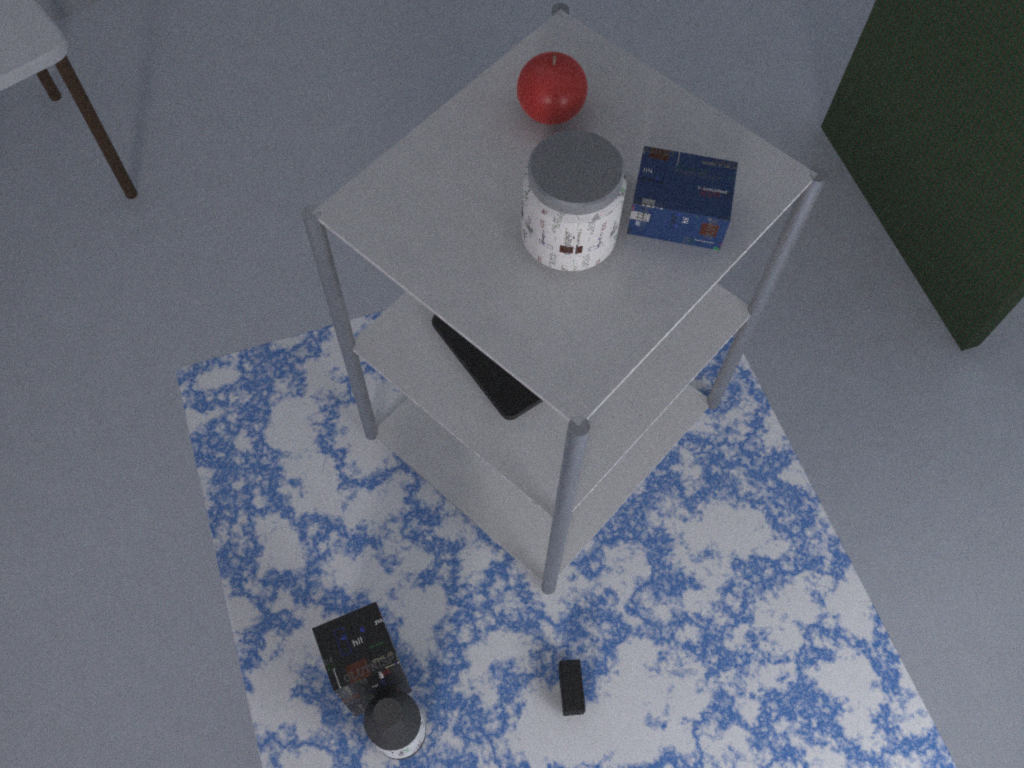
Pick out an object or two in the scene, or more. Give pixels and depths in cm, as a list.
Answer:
- box (360, 657): 102.6 cm
- bottle (395, 724): 102.2 cm

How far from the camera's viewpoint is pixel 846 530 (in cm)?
194.0

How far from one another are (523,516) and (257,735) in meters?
0.419

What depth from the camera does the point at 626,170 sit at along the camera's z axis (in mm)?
922

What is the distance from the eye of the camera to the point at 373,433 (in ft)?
4.329

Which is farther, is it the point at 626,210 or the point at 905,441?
the point at 905,441

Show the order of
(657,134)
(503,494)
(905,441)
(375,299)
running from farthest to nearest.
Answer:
(375,299) → (905,441) → (503,494) → (657,134)

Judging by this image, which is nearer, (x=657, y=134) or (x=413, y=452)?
(x=657, y=134)

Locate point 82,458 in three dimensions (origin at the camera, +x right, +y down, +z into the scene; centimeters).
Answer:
(-87.1, 15.1, 198.2)

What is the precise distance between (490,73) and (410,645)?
0.686 metres

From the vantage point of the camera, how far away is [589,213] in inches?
31.33

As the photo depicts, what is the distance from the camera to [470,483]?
4.279 feet

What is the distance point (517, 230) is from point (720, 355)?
1.978 ft

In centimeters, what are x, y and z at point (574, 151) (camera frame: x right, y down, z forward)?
(5.2, -19.2, 80.8)

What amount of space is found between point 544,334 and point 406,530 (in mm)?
525

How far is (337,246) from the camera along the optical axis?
2.225 metres

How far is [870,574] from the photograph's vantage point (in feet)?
6.236

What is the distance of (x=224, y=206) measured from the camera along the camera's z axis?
2.270m
